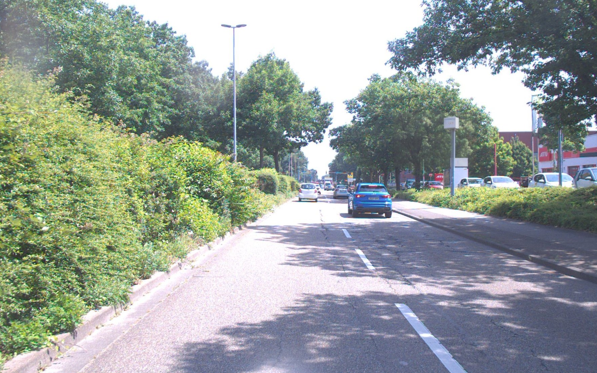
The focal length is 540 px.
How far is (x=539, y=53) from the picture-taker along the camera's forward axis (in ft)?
66.5

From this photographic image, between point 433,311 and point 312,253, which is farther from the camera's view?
point 312,253

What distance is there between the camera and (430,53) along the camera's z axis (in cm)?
1563

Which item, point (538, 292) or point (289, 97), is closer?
point (538, 292)

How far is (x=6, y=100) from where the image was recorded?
540cm

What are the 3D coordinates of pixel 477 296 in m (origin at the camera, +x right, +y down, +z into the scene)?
(2.52, 1.48, 7.66)

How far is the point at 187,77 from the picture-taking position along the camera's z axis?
4756cm

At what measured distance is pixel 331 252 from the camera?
40.9ft

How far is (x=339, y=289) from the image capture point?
316 inches

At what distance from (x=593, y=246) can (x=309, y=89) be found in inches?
2067

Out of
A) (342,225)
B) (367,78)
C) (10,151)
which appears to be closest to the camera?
(10,151)

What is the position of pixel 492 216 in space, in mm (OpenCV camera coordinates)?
(7926, 1159, 22133)

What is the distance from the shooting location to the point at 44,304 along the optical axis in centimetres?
476

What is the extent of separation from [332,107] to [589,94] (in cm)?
4901

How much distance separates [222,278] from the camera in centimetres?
880

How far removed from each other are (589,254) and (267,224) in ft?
38.0

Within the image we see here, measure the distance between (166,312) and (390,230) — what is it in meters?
13.1

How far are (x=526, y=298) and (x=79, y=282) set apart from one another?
228 inches

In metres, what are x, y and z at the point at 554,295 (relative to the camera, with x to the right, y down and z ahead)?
(3.68, 1.49, 7.81)

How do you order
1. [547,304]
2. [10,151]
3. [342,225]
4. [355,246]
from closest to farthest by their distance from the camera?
[10,151] < [547,304] < [355,246] < [342,225]

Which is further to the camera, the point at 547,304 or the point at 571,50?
the point at 571,50

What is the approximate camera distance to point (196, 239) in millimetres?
12261

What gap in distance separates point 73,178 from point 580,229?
14.4 metres
